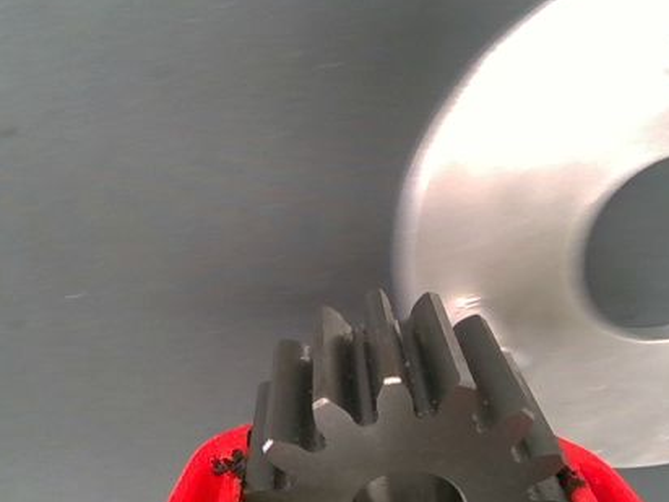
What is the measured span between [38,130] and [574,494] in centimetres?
14.0

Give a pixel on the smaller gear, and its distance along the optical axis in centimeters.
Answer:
(406, 497), 8.5 centimeters

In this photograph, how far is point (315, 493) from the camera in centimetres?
7.6

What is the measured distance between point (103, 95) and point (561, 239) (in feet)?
0.38

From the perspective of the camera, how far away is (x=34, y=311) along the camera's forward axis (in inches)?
6.72

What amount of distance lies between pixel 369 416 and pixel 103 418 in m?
0.14

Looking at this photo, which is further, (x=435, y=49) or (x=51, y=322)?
(x=51, y=322)

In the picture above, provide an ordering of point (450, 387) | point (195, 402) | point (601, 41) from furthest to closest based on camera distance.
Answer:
1. point (195, 402)
2. point (601, 41)
3. point (450, 387)

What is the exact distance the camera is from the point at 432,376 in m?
0.08

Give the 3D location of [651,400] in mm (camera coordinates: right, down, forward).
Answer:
(90, 42, 175)

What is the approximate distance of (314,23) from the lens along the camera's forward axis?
14.6 centimetres

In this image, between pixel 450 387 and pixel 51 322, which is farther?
pixel 51 322

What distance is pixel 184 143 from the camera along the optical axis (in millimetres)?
155

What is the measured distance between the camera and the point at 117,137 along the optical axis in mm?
154

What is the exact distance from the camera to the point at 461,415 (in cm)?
7.2

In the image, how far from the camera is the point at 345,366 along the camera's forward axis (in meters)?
0.08

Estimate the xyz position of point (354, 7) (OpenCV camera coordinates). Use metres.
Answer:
(0.004, -0.054, 0.144)
